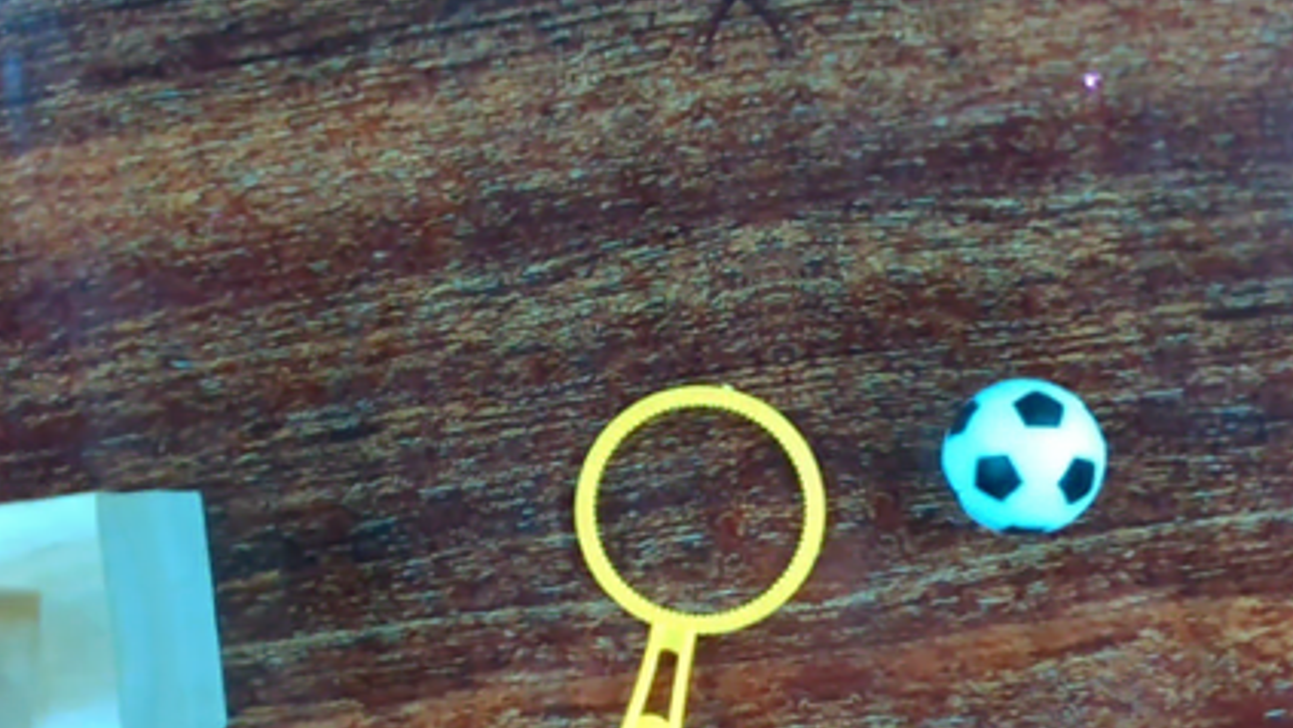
[request] If we want the pale wooden block at <102, 555> and the black-and-white ball less likely to touch, which way should the pale wooden block at <102, 555> be nudged sideways in the picture, left or right?
[reply] Left.
[request] Suppose a tracker confused the two and placed the black-and-white ball at the pale wooden block at <102, 555>'s location. In the image, is its error toward the left or right?
[reply] Left.
[request] If the photo is trimmed a little at a time from the bottom, which of the black-and-white ball or the pale wooden block at <102, 555> gets cut off first?
[reply] The pale wooden block.
[request] Which of the black-and-white ball or the pale wooden block at <102, 555> has the larger y coordinate if y increases downward in the image?
[reply] The pale wooden block.
